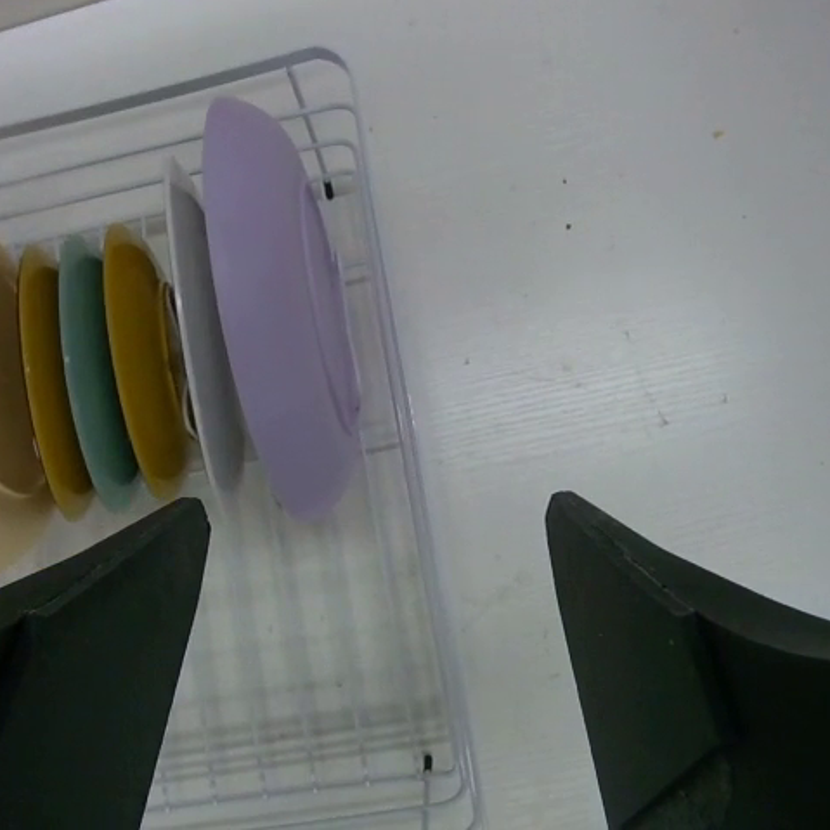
1. The distance from the gripper fingertips to the plain lavender round plate at 279,285 is what?
0.124 meters in a straight line.
